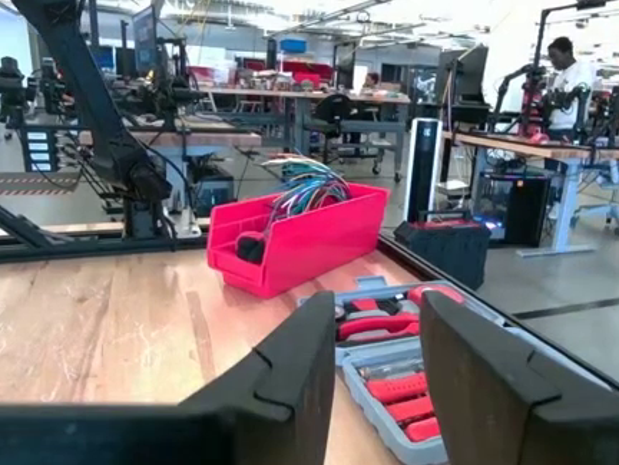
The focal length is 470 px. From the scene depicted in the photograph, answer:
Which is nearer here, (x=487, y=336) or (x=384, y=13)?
(x=487, y=336)

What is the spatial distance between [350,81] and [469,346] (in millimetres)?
4759

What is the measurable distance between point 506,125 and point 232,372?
157.95 inches

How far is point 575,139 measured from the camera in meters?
2.996

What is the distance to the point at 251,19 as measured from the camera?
4.504 m

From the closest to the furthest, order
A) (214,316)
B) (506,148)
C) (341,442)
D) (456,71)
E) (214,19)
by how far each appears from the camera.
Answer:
(341,442)
(214,316)
(506,148)
(456,71)
(214,19)

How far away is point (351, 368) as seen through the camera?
39.0cm

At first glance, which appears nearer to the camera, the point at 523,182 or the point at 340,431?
the point at 340,431

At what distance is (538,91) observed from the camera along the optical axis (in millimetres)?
3349

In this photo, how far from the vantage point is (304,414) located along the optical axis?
60 millimetres

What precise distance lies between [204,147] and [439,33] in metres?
3.546

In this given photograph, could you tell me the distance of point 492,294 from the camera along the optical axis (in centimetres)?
242.6

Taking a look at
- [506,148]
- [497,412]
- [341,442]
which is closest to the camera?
[497,412]

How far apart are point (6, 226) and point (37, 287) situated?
0.135 m

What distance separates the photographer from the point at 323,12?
4591 mm

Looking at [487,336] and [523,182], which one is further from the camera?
[523,182]

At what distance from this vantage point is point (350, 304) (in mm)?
518

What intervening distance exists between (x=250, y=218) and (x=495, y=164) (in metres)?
3.287

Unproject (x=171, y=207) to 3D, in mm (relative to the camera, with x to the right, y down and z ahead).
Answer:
(-224, -41, 775)

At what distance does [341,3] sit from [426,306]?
5028mm

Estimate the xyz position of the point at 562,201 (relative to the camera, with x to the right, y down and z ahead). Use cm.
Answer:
(169.8, -20.7, 303.6)

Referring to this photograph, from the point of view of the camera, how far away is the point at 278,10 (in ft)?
14.856

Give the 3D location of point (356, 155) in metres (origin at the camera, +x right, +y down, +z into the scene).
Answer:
(0.469, -0.765, 4.658)
